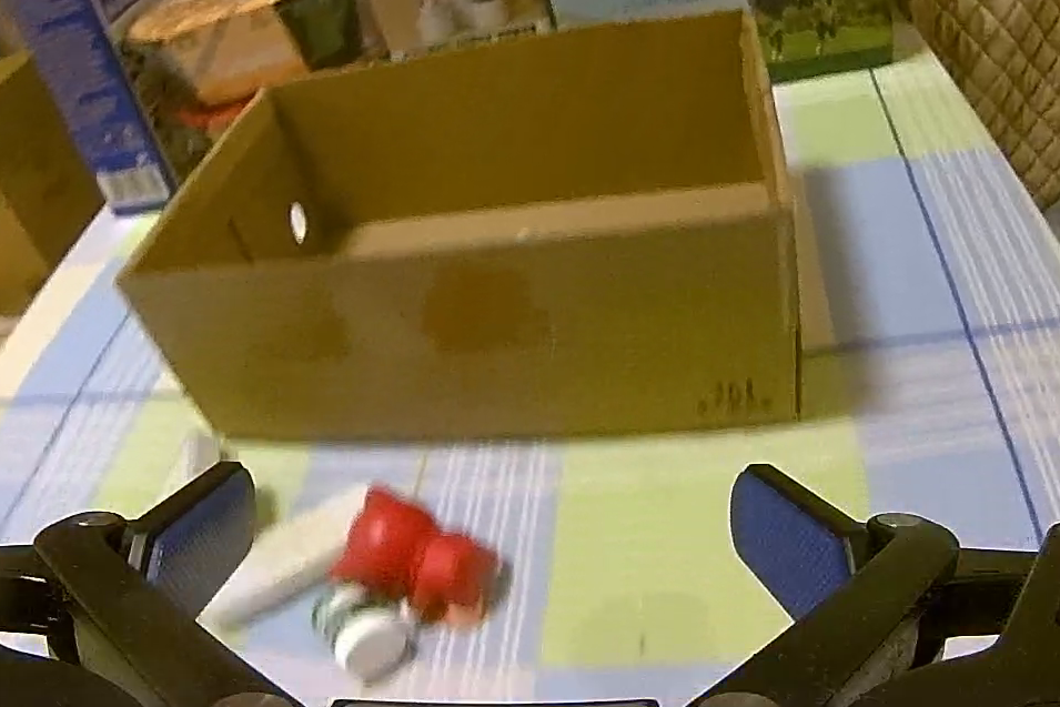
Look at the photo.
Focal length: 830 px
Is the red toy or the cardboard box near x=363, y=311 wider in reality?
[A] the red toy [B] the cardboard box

[B] the cardboard box

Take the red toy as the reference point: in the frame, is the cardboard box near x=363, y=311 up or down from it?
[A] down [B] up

[B] up

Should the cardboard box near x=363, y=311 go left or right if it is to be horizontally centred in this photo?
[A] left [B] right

[B] right

